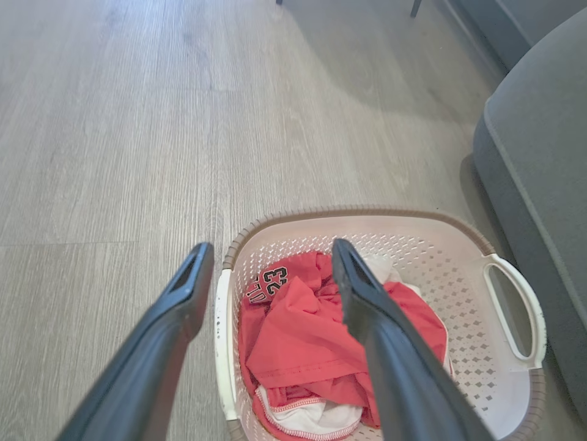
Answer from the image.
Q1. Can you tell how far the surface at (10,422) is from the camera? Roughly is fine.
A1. 31 centimetres

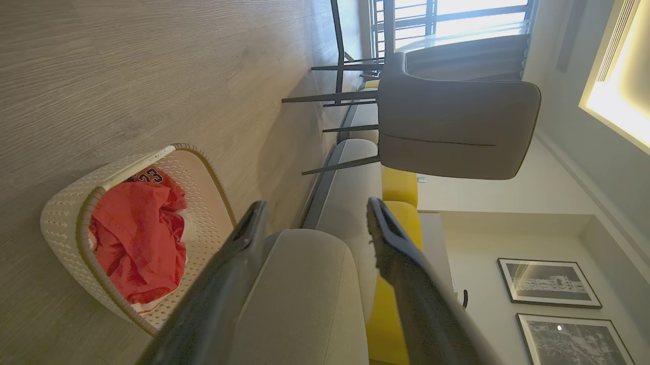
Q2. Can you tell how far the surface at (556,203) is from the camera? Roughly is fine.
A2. 246 centimetres

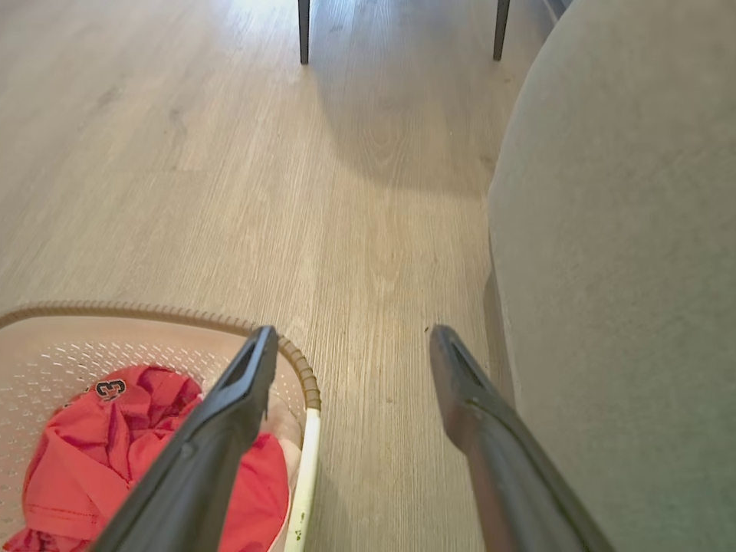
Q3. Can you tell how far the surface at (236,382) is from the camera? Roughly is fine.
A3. 9 centimetres

